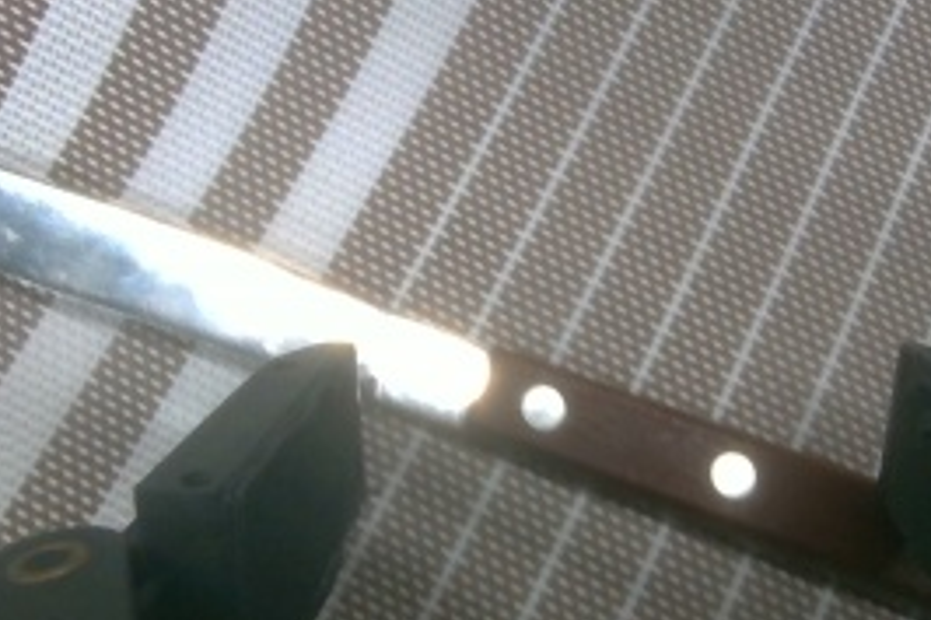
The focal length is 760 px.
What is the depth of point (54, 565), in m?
0.06
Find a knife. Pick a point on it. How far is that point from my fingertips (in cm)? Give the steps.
Where the fingertips would meet: at (611, 394), depth ≈ 11.2 cm
Knife: at (778, 499), depth ≈ 10.8 cm
Forward = object depth - fingertip depth = 10.8 - 11.2 = -0.4 cm
Right of the fingertips ≈ 2.3 cm
Down from the fingertips ≈ 1.5 cm
Distance = √(forward² + right² + down²) = √((-0.4)² + 2.3² + 1.5²) = 2.8 cm
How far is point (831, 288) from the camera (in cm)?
12.0
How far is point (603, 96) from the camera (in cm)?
12.4
